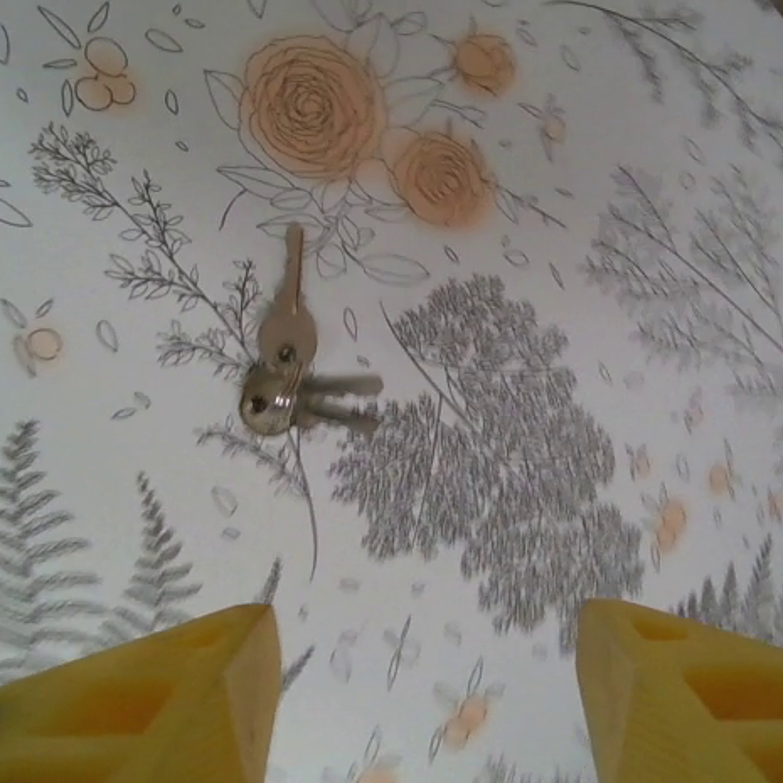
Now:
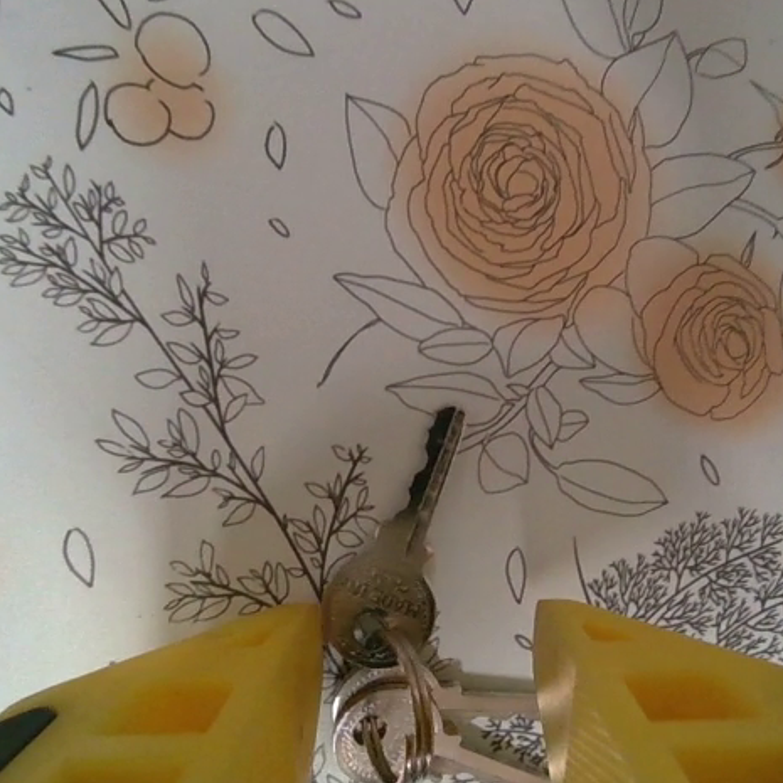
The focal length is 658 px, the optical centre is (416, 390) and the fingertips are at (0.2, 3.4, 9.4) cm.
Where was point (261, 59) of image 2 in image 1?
[154, 56]
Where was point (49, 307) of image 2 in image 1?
[66, 202]
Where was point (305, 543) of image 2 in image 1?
[229, 315]
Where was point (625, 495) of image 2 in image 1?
[404, 273]
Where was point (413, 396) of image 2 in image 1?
[272, 229]
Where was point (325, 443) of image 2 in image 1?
[229, 260]
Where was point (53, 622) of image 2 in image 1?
[99, 372]
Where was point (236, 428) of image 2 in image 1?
[179, 257]
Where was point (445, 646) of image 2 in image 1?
[319, 365]
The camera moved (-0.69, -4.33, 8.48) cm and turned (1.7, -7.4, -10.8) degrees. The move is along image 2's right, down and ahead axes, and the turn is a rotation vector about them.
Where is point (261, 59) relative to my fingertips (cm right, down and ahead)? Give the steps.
Same point in image 1: (154, 56)
Lens distortion: small
Corrected for the turn = (154, 56) rotated by (-1.7, 7.4, 10.8) degrees = (312, 58)
Parallax in x = 312 - 261 = 51 px
Pixels from centre = 312 - 416 = -104 px
Depth = (focal length * move right - pixels from centre * move ahead) / parallax = (658 * (-0.69) - (-104) * 8.48) / 51 = (-454.02 - (-881.92)) / 51 = 427.9 / 51 = 8.4 cm
Right of the camera = (x - centre x) * depth / focal length = (261 - 416) * 8.4 / 658 = -2.0 cm
Down from the camera = (y - centre y) * depth / focal length = (59 - 390) * 8.4 / 658 = -4.2 cm
From the fingertips = (right, down, depth) - fingertips = (-2.0, -4.2, 8.4) - (0.2, 3.4, 9.4) = (-2.2, -7.6, -1.0) cm
Between the fingers? no
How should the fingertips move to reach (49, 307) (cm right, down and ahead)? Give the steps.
Same point in image 1: (66, 202)
Lens distortion: small
Corrected for the turn = (66, 202) rotated by (-1.7, 7.4, 10.8) degrees = (207, 182)
Parallax in x = 207 - 49 = 158 px
Pixels from centre = 207 - 416 = -209 px
Depth = (focal length * move right - pixels from centre * move ahead) / parallax = (658 * (-0.69) - (-209) * 8.48) / 158 = (-454.02 - (-1772.32)) / 158 = 1318.3 / 158 = 8.3 cm
Right of the camera = (x - centre x) * depth / focal length = (49 - 416) * 8.3 / 658 = -4.6 cm
Down from the camera = (y - centre y) * depth / focal length = (307 - 390) * 8.3 / 658 = -1.0 cm
From the fingertips = (right, down, depth) - fingertips = (-4.6, -1.0, 8.3) - (0.2, 3.4, 9.4) = (-4.8, -4.4, -1.1) cm
Between the fingers? no
